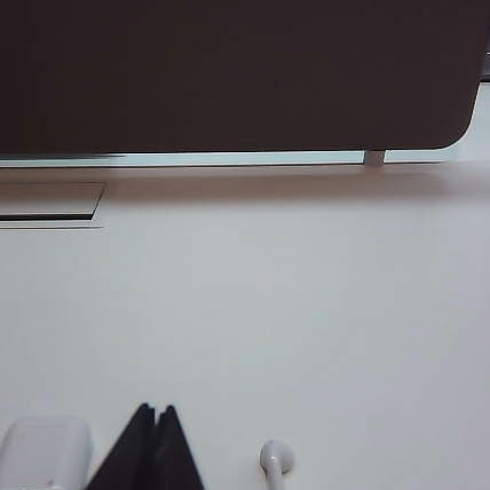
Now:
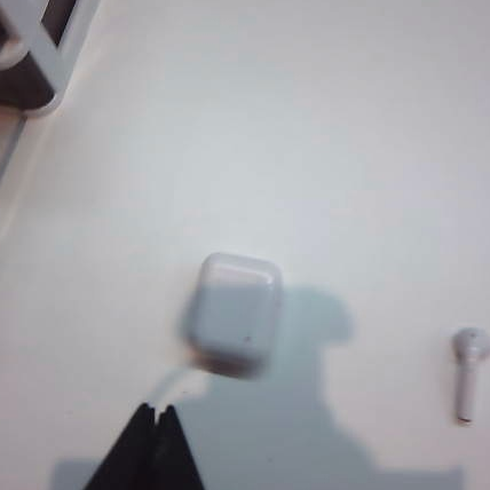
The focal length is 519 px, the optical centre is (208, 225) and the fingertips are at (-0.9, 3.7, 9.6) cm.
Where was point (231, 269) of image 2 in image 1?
[36, 424]
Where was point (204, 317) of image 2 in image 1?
[3, 471]
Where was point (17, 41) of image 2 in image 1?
out of view
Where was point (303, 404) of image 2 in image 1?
out of view
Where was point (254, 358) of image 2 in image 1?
out of view
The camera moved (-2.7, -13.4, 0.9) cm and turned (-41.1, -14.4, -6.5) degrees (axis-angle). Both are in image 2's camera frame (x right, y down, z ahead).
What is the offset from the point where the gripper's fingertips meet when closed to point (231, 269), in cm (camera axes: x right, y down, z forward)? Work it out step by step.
In image 1: (36, 424)
Lens distortion: small
With the camera's turn undone = (36, 424) rotated by (41.1, 14.4, 6.5) degrees = (178, 20)
Shift in y = 20 − 269 = -249 px
Pixels from centre = 20 − 225 = -205 px
Depth = (focal length × move down − pixels from centre × move ahead) / shift = (519 × (-13.4) − (-205) × 0.9) / (-249) = (-6954.6 − (-184.5)) / (-249) = -6770.1 / (-249) = 27.2 cm
Right of the camera = (x − centre x) × depth / focal length = (231 − 208) × 27.2 / 519 = 1.2 cm
Down from the camera = (y − centre y) × depth / focal length = (269 − 225) × 27.2 / 519 = 2.3 cm
From the fingertips = (right, down, depth) − fingertips = (1.2, 2.3, 27.2) − (-0.9, 3.7, 9.6) = (2.1, -1.4, 17.6) cm
Between the fingers? no
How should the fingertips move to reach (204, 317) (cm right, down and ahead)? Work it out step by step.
In image 1: (3, 471)
Lens distortion: small
With the camera's turn undone = (3, 471) rotated by (41.1, 14.4, 6.5) degrees = (151, 60)
Shift in y = 60 − 317 = -257 px
Pixels from centre = 60 − 225 = -165 px
Depth = (focal length × move down − pixels from centre × move ahead) / shift = (519 × (-13.4) − (-165) × 0.9) / (-257) = (-6954.6 − (-148.5)) / (-257) = -6806.1 / (-257) = 26.5 cm
Right of the camera = (x − centre x) × depth / focal length = (204 − 208) × 26.5 / 519 = -0.2 cm
Down from the camera = (y − centre y) × depth / focal length = (317 − 225) × 26.5 / 519 = 4.7 cm
From the fingertips = (right, down, depth) − fingertips = (-0.2, 4.7, 26.5) − (-0.9, 3.7, 9.6) = (0.7, 1.0, 16.9) cm
Between the fingers? no
